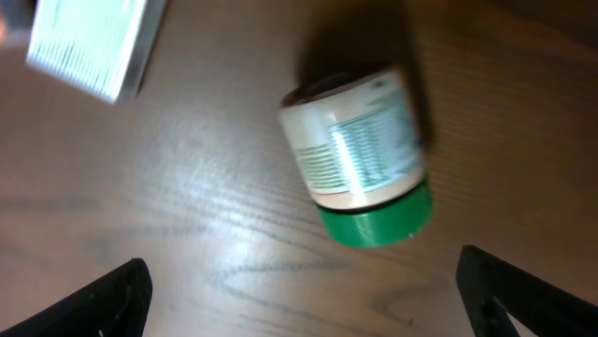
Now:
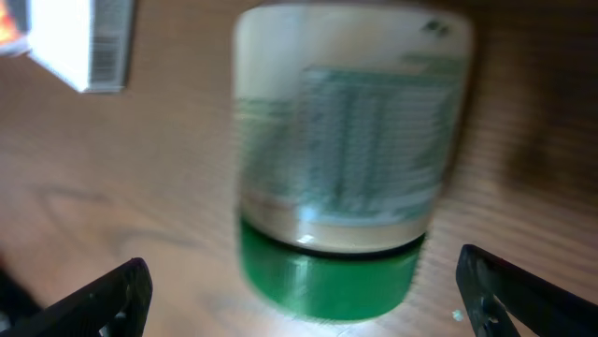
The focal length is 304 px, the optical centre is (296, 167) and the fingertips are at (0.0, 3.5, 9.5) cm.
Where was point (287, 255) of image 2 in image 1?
[355, 215]
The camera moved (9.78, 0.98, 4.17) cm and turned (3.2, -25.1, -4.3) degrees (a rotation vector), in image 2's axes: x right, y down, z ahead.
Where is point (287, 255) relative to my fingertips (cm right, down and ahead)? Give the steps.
Match in image 1: (355, 215)
Lens distortion: small
Without the rotation = (355, 215) rotated by (-3.2, 25.1, 4.3) degrees = (513, 256)
Parallax in x = 513 - 287 = 226 px
Pixels from centre = 513 - 296 = 217 px
Depth = (focal length × move right - pixels from centre × move ahead) / parallax = (304 × 9.78 - 217 × 4.17) / 226 = (2973.12 - 904.89) / 226 = 2068.23 / 226 = 9.2 cm
Right of the camera = (x - centre x) × depth / focal length = (287 - 296) × 9.2 / 304 = -0.3 cm
Down from the camera = (y - centre y) × depth / focal length = (255 - 167) × 9.2 / 304 = 2.7 cm
Offset = (right, down, depth) - fingertips = (-0.3, 2.7, 9.2) - (0.0, 3.5, 9.5) = (-0.3, -0.8, -0.3) cm
Between the fingers? yes
